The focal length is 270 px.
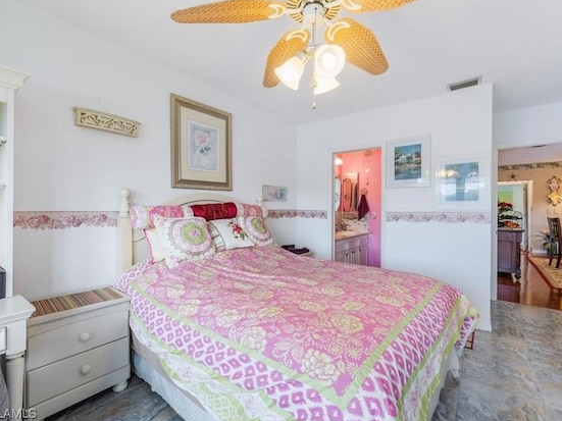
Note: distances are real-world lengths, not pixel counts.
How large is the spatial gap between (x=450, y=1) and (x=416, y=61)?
2.14 feet

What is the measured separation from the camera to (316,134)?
378 cm

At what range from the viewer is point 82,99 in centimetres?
195

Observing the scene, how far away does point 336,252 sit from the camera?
3785 mm

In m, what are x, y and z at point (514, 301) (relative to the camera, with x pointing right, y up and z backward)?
(2.99, -1.16, -3.32)

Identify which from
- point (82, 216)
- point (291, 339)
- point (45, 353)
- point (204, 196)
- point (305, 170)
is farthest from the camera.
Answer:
point (305, 170)

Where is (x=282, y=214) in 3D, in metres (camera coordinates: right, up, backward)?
(0.02, -0.05, -3.70)

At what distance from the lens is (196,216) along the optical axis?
235cm

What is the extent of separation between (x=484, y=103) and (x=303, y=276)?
8.15 feet

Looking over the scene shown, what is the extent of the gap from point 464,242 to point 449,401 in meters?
1.61

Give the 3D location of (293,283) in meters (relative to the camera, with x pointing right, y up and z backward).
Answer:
(0.08, -0.44, -1.62)

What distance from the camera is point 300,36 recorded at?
1.41m

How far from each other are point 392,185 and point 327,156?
0.96 metres

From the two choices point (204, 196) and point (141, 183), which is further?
point (204, 196)

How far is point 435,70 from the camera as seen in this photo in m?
2.29

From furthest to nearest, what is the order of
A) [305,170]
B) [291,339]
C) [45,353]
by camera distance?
1. [305,170]
2. [45,353]
3. [291,339]

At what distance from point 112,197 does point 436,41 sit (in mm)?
2643

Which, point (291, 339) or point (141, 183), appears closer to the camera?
point (291, 339)

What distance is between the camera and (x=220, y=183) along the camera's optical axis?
2.88m

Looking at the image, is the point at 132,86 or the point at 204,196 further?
the point at 204,196

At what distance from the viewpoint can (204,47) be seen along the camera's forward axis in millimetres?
2093

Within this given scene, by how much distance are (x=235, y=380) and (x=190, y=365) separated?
0.99 ft

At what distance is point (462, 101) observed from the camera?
2651 millimetres
